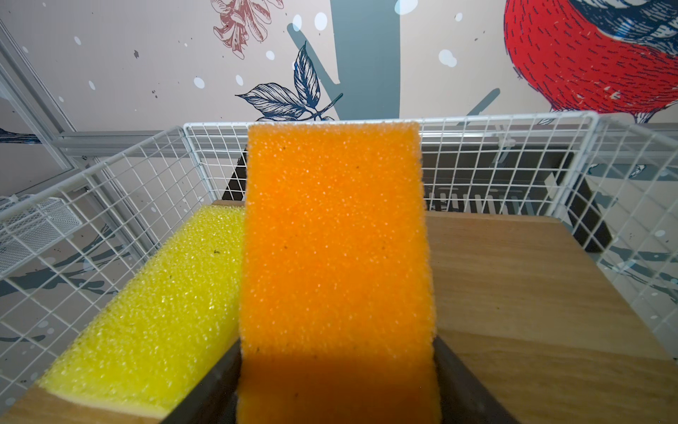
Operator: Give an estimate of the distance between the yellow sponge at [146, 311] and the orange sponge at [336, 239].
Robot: approx. 106 mm
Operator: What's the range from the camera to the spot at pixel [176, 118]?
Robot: approx. 415 mm
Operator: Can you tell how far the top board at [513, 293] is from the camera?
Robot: approx. 133 mm
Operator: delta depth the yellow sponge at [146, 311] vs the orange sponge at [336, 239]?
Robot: approx. 37 mm
